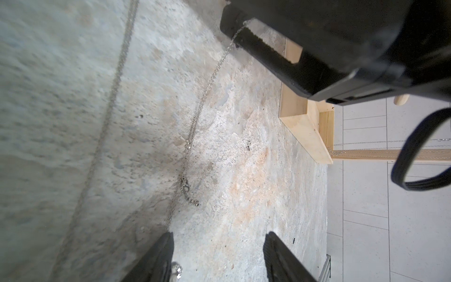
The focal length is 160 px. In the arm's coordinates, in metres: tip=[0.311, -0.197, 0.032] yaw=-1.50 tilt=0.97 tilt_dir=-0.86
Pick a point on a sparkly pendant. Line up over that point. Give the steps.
Sparkly pendant: at (176, 269)
Spot straight below the gripper: (191, 225)
Error right in the picture ≈ -0.012 m
Error up in the picture ≈ -0.022 m
Picture right, in the arm's axes = (cos(yaw), sin(yaw)) = (cos(-1.50), sin(-1.50)) = (0.071, -0.997)
Picture up, in the arm's axes = (-sin(yaw), cos(yaw)) = (0.997, 0.071)
Move = error right · picture right + error up · picture up = -0.012 · (0.071, -0.997) + (-0.022) · (0.997, 0.071) = (-0.023, 0.010) m
New position = tip + move = (0.311, -0.197) + (-0.023, 0.010) = (0.288, -0.187) m
Length of the move = √((-0.023)² + 0.010²) = 0.025 m
Already lined up (within 0.02 m)? 0.025 ≥ 0.02, so no
